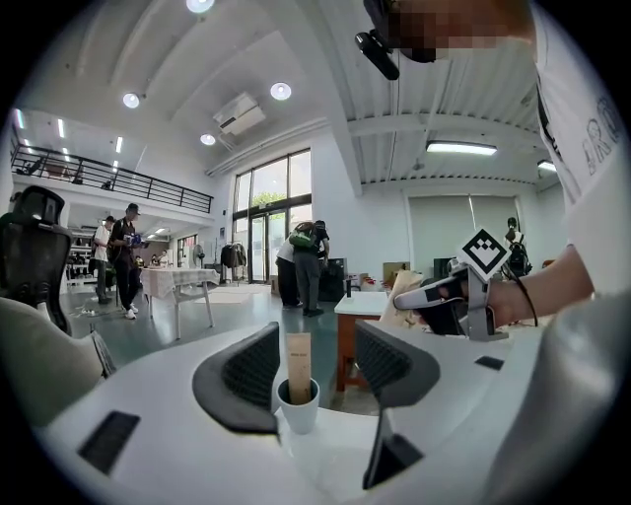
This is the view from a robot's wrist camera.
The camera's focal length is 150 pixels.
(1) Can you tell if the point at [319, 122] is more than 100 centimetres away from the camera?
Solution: yes
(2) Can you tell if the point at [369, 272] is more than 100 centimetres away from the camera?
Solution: yes
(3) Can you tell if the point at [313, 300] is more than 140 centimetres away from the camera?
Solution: yes
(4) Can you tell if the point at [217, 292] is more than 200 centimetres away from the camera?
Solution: yes
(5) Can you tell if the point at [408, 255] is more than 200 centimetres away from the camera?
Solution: yes
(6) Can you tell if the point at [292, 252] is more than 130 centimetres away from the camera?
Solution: yes
